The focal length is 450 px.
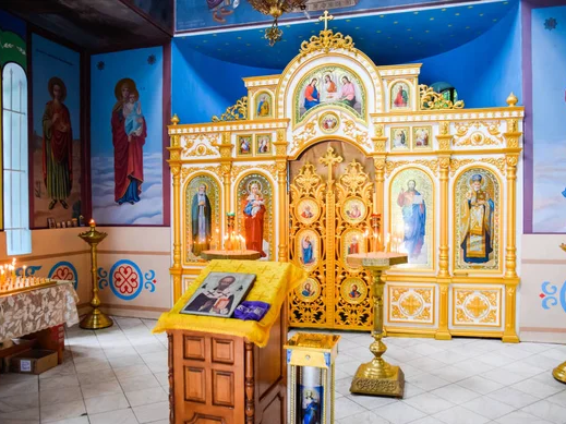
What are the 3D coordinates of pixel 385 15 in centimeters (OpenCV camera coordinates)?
(161, -308, 707)

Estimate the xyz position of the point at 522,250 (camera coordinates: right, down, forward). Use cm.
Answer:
(356, 57, 662)

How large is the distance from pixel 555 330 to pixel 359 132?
4.14 metres

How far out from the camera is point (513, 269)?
6603 mm

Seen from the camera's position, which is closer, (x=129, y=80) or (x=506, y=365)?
(x=506, y=365)

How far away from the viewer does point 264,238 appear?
7.62 meters

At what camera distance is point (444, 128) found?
6.77 meters

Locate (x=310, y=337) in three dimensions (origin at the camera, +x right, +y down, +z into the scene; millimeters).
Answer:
(190, 868, 3135)

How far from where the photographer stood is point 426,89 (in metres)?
7.18

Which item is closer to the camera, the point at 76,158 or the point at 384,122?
the point at 384,122

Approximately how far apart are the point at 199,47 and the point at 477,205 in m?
5.63

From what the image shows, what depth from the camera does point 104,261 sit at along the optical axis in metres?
8.52

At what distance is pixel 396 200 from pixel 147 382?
4.35 metres

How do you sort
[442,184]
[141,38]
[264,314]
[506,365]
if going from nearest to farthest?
[264,314] → [506,365] → [442,184] → [141,38]

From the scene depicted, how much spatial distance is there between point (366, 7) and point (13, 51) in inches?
218

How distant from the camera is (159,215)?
26.9 feet

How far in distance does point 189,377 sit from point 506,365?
430 cm

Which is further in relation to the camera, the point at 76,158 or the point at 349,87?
the point at 76,158

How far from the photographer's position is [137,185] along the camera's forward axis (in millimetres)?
8303

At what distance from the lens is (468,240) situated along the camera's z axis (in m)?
6.82

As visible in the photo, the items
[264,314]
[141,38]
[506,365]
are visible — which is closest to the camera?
[264,314]

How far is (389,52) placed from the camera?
8.66 metres

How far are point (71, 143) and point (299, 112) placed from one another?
4.22 m
